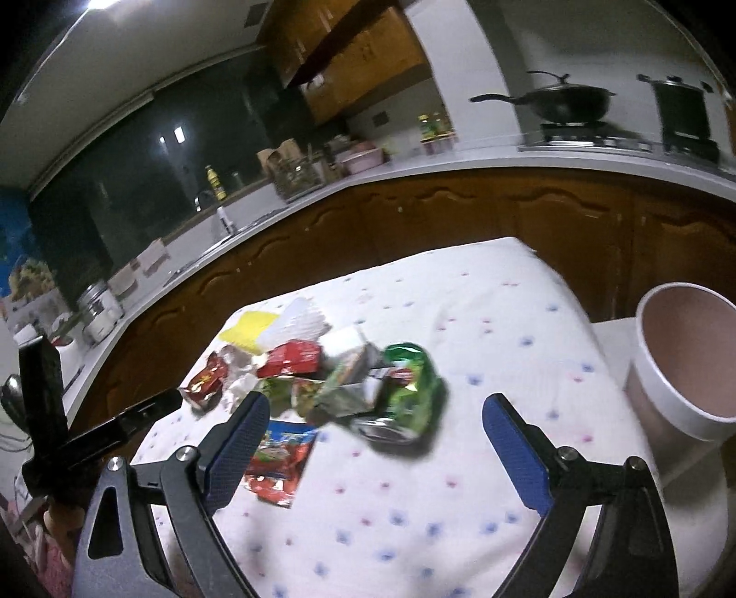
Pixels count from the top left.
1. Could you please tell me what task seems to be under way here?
Clearing rubbish off a table
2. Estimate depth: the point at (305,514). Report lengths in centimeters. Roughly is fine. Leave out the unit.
20
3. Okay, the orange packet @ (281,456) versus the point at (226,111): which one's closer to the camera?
orange packet @ (281,456)
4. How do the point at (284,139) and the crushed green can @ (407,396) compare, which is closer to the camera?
crushed green can @ (407,396)
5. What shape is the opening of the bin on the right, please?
Round
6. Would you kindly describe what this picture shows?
A gripper reaches over a table with a spotted white cloth and a pile of wrappers, crumpled paper and a crushed can, in a kitchen with wooden cabinets and a pan on the stove.
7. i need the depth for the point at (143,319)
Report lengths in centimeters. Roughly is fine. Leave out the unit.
109
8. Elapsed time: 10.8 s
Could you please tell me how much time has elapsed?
The elapsed time is 10.8 seconds.
